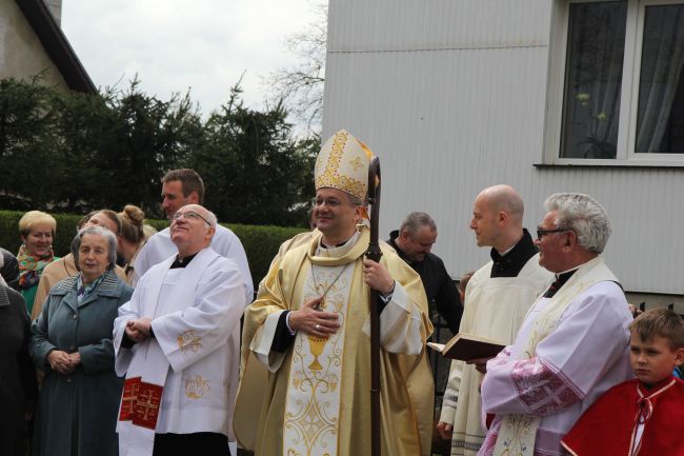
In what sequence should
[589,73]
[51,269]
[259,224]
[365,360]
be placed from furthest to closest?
1. [259,224]
2. [589,73]
3. [51,269]
4. [365,360]

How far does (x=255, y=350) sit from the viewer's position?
595 centimetres

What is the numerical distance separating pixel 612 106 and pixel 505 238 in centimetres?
549

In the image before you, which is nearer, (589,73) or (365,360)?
(365,360)

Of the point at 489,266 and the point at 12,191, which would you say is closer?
the point at 489,266

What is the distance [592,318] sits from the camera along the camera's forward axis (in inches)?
184

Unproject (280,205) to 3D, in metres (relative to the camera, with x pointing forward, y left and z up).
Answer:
(19.61, 1.14, 0.41)

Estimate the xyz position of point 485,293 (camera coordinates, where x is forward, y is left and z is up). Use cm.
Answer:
(593, -81, -37)

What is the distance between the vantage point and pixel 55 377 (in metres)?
7.00

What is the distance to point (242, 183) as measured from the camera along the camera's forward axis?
768 inches

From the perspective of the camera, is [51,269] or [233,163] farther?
[233,163]

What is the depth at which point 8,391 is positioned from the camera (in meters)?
6.98

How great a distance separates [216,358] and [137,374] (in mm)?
492

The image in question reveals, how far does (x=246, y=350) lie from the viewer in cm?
620

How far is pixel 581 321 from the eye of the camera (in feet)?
15.3

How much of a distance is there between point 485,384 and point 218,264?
228cm

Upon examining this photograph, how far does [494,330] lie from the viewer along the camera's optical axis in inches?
230

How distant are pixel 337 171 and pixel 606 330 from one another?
6.29ft

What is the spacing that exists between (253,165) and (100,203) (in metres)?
3.60

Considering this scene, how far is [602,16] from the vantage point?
1087 cm

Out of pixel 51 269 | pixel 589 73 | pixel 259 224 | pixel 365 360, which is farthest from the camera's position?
pixel 259 224

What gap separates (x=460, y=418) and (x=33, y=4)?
25.1 metres

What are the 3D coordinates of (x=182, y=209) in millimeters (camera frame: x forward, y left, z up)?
(6785, 1022, 121)
